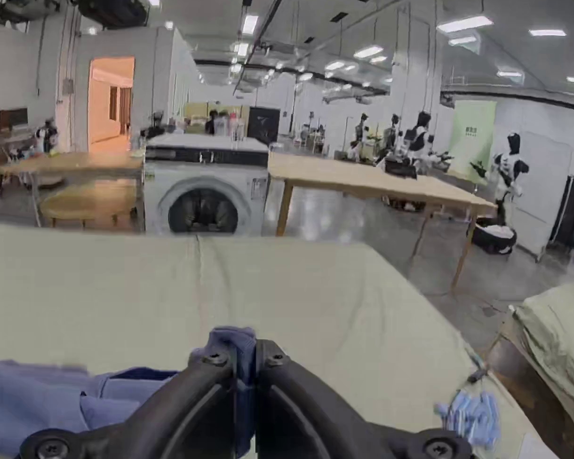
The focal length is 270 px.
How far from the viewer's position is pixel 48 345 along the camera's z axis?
32.1 centimetres

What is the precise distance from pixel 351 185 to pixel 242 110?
6.775 m

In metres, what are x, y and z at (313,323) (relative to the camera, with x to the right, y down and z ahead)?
(0.060, 0.201, 0.555)

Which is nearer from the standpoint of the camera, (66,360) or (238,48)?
(66,360)

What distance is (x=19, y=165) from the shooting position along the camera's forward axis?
0.975m

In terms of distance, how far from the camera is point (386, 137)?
4.936 m

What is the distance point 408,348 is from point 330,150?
7.519 metres

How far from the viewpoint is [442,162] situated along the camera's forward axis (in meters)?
3.772

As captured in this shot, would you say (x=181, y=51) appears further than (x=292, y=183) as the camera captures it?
Yes

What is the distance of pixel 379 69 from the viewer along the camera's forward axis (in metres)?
7.610

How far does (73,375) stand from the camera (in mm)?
286

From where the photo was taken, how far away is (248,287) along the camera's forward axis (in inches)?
25.11

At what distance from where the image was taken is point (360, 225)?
306.5 cm

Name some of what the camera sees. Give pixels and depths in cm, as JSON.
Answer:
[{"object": "washing machine", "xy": [206, 185], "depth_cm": 117.6}]

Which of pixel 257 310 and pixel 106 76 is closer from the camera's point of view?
pixel 257 310

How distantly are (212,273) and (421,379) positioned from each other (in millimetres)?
544

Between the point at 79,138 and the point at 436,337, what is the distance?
6905mm

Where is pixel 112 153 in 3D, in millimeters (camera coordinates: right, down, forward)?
(-1065, -481, 1365)
